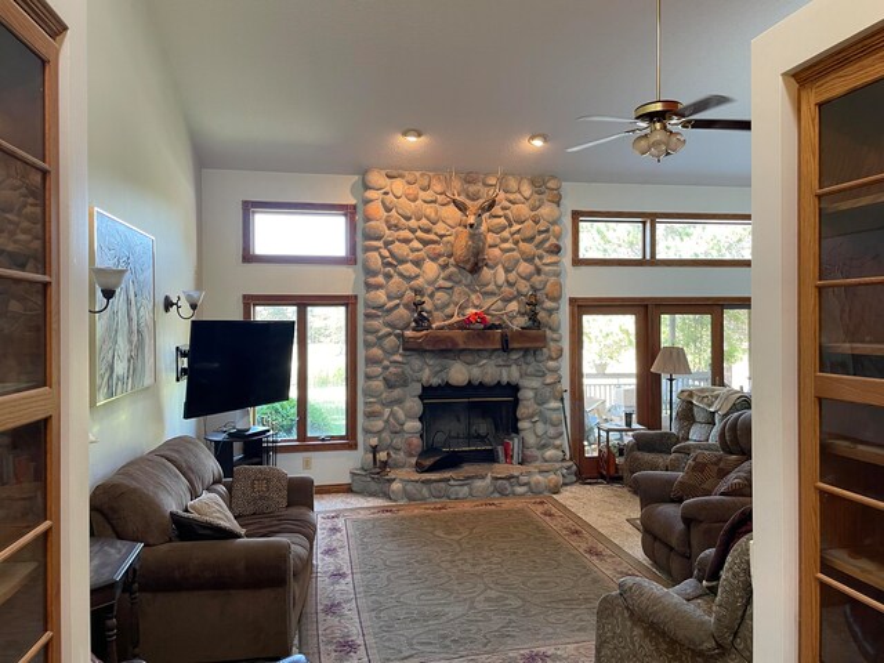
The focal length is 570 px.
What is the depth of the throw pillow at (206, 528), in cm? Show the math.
Opposite edges: (174, 532), (243, 532)
Real size ≈ 32.3 cm
Size in pixels = 243 − 174 = 69 px
Distance from the camera = focal length × real size ÷ size in pixels = 570 × 32.3 ÷ 69 = 266.8 cm
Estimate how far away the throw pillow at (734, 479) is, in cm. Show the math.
Opposite edges: (713, 492), (751, 492)
Real size ≈ 22.7 cm
Size in pixels = 751 − 713 = 38 px
Distance from the camera = focal length × real size ÷ size in pixels = 570 × 22.7 ÷ 38 = 340.5 cm
